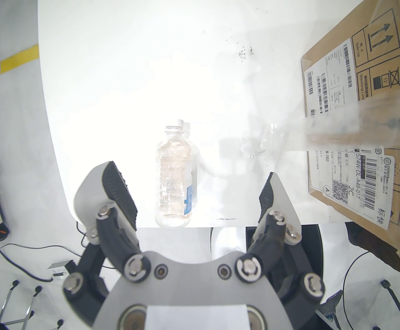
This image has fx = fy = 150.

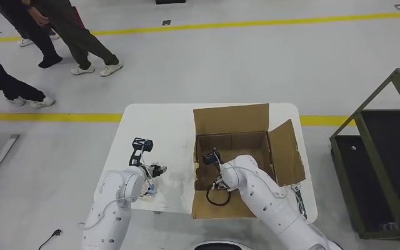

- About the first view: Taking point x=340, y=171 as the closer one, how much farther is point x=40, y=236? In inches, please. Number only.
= 38.6
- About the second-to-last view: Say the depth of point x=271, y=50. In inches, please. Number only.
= 9.3
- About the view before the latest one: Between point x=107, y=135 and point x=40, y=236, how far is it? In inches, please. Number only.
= 61.9
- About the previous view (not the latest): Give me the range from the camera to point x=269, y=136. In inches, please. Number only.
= 10.3
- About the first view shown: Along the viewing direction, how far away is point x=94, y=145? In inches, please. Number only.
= 12.0
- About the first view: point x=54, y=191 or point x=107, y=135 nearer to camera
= point x=107, y=135
